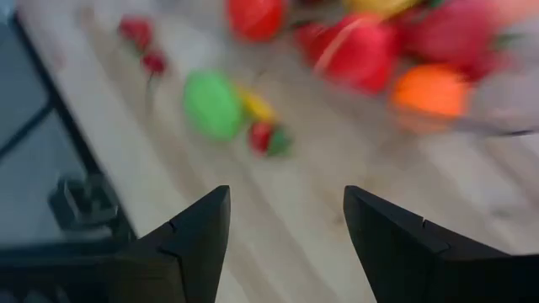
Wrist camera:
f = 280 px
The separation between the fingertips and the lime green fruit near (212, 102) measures one hundred forty-eight millimetres.
